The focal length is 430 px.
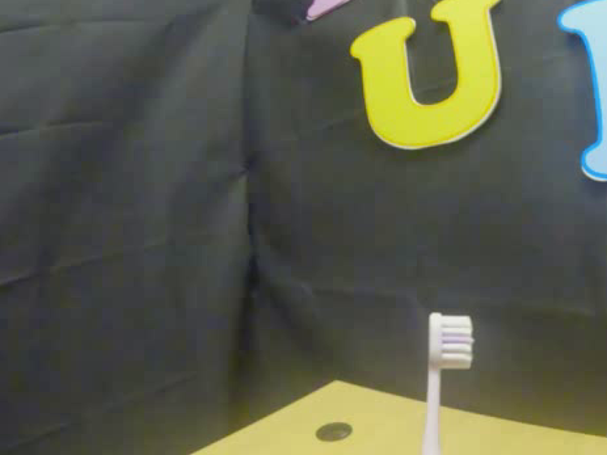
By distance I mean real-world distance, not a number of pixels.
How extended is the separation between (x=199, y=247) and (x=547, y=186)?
72.0 cm

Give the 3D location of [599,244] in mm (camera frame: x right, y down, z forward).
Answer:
(320, 5, 383)

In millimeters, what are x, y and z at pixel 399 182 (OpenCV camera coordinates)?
(138, -78, 621)

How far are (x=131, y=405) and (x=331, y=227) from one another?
2.049 ft

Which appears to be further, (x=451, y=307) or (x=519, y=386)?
(x=451, y=307)

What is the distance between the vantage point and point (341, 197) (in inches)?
28.55

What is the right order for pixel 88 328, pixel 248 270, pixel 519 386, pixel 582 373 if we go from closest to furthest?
1. pixel 582 373
2. pixel 519 386
3. pixel 88 328
4. pixel 248 270

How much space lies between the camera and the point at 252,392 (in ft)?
3.039

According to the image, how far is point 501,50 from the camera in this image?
0.479m

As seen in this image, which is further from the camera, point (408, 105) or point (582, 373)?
point (408, 105)

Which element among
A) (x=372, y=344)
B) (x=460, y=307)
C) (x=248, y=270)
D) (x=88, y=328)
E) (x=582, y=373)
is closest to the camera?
(x=582, y=373)

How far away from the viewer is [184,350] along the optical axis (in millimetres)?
885

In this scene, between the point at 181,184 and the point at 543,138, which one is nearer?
the point at 543,138

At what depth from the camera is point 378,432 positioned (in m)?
0.505

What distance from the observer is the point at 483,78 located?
19.70 inches

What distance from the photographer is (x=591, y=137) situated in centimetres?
38.9

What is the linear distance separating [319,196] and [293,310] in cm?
27.7

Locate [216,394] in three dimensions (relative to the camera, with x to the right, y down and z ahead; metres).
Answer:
(-0.220, 0.410, 0.894)

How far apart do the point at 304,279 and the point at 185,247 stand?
0.294 m

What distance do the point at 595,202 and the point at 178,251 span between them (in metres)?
0.799

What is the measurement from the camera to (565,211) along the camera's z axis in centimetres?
41.6

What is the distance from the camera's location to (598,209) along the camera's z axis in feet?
1.260

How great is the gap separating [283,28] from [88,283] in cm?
74.3
